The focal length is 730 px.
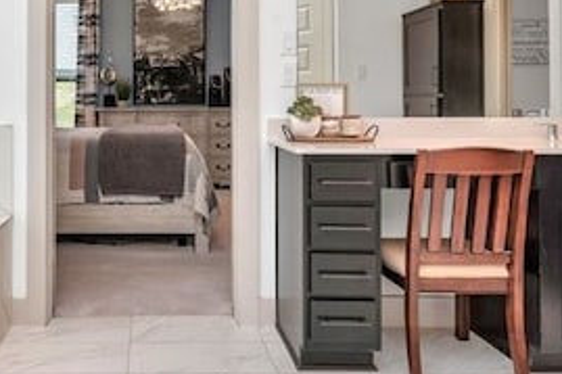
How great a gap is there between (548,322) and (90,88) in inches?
216

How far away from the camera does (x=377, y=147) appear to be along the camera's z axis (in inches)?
107

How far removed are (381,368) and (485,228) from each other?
2.10 ft

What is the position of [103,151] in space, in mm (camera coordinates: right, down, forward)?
(-1126, -220, 4541)

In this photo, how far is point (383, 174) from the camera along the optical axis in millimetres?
2697

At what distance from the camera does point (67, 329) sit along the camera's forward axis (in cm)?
306

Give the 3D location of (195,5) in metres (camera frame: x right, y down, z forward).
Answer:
(-0.89, -1.90, 7.45)

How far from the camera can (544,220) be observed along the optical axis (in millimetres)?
2777

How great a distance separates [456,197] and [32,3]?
72.0 inches

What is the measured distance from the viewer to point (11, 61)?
294cm

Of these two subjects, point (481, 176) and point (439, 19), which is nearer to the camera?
point (481, 176)

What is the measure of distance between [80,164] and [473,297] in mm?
2445

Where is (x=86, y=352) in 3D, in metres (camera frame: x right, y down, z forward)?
(-0.75, 0.63, 2.81)

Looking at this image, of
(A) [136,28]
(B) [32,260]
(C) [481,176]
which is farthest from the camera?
(A) [136,28]

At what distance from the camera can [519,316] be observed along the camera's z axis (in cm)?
268

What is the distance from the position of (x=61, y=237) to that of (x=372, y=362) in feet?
8.51

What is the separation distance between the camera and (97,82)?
7.31m

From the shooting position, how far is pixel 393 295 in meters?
3.36

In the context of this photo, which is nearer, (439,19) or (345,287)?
(345,287)

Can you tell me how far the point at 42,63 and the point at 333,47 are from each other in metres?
1.25

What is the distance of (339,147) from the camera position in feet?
8.85

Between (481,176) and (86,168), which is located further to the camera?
(86,168)

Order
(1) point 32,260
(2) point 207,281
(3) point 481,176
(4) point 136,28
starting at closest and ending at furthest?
(3) point 481,176 < (1) point 32,260 < (2) point 207,281 < (4) point 136,28
